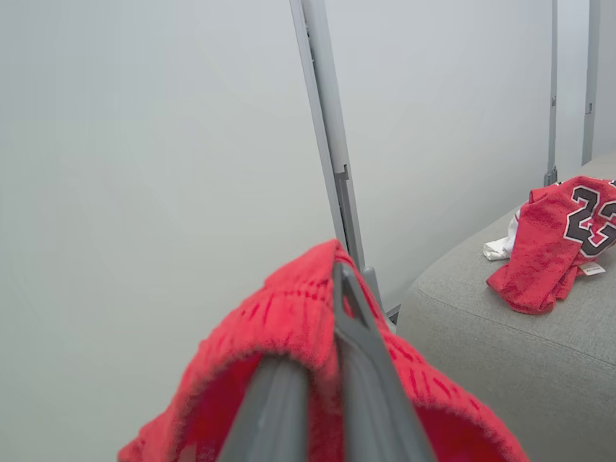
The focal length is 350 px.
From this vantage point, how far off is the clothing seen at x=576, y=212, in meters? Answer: 0.437 m
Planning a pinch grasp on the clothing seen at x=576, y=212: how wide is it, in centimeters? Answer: 10.8 cm
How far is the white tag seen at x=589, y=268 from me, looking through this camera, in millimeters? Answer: 445 mm
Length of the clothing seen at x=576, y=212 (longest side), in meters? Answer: 0.197 m
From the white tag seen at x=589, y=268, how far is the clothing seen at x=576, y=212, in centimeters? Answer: 7.5 cm
